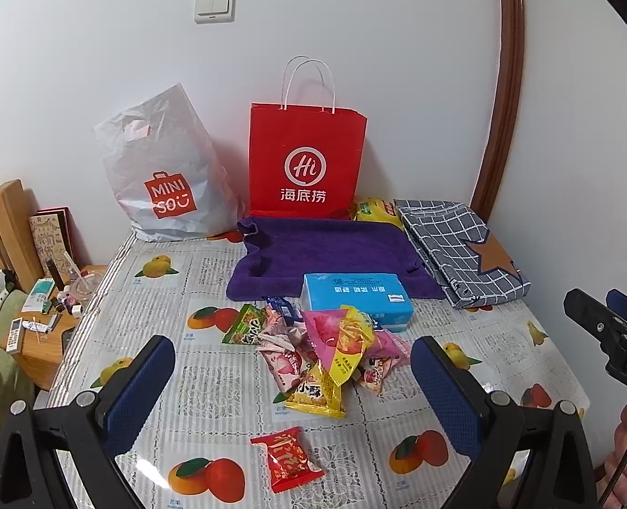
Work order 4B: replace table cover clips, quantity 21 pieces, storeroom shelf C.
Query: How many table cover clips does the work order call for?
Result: The work order calls for 21 pieces.
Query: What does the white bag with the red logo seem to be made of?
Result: Thin plastic
Query: How far back from the lens is the yellow packet at <316, 396> in centimeters? Answer in JSON.
Result: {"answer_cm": 29.2}
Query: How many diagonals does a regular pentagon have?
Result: A regular pentagon has five diagonals.
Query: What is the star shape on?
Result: Dark checked fabric
Query: Depth of pixel <59, 192> from the viewer in centimeters? Answer in JSON.
Result: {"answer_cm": 55.7}
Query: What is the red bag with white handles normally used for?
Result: Carrying purchases or takeaway
